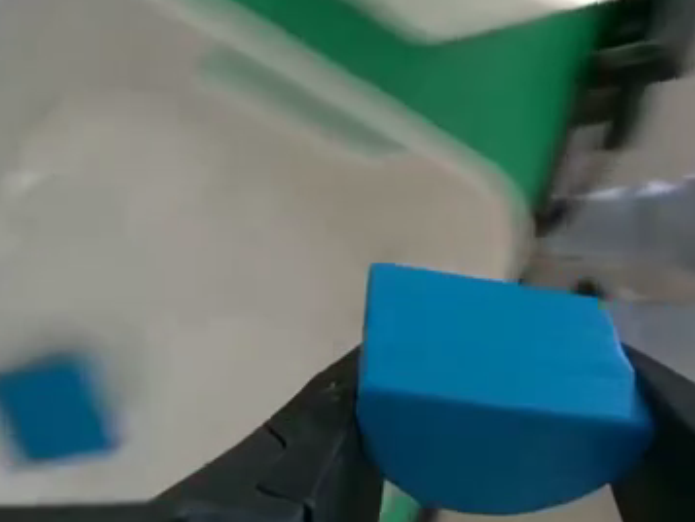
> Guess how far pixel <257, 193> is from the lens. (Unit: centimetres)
It's 22.7 centimetres away.
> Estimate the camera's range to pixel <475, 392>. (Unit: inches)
That's 3.1 inches.
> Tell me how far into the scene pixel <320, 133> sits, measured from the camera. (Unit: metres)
I'd estimate 0.234 metres.
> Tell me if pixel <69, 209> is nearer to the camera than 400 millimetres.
Yes
